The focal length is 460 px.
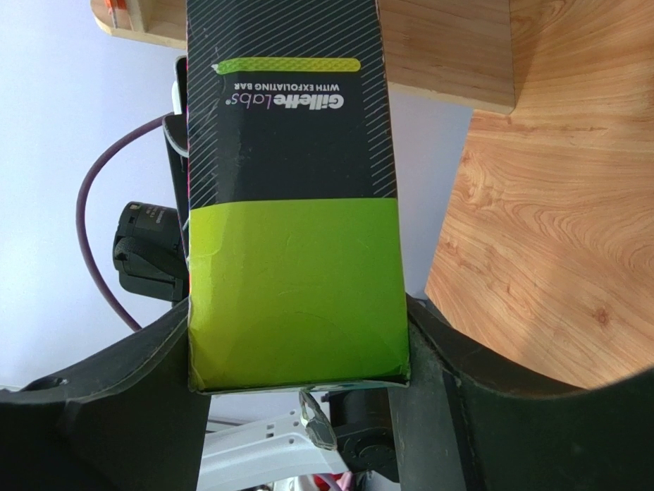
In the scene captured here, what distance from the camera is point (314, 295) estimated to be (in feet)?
0.351

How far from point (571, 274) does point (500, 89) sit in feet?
0.813

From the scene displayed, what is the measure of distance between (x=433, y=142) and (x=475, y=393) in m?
0.657

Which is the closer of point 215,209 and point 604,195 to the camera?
point 215,209

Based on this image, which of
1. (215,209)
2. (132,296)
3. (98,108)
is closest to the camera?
(215,209)

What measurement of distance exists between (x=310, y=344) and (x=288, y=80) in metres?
0.069

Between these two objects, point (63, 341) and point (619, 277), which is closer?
point (619, 277)

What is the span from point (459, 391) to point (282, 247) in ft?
0.173

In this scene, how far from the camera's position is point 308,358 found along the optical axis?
104 millimetres

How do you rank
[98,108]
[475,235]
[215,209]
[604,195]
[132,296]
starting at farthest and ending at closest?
[132,296]
[98,108]
[475,235]
[604,195]
[215,209]

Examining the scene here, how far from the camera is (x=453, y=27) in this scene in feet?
1.798

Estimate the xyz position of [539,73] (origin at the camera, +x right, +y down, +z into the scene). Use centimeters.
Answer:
(22.2, -18.0, 48.8)

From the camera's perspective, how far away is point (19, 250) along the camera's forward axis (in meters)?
0.695

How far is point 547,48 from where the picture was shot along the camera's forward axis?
1.579 feet

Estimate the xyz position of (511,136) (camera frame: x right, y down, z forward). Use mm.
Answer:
(207, -122, 522)

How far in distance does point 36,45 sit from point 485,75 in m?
0.605

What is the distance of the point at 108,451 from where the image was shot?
0.210ft

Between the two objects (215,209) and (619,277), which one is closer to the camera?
(215,209)

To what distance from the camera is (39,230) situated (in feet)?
2.262

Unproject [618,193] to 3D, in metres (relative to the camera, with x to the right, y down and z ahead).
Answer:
(0.217, -0.039, 0.351)

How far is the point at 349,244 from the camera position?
11.1 cm

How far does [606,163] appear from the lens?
370mm

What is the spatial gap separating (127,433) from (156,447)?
0.016 m
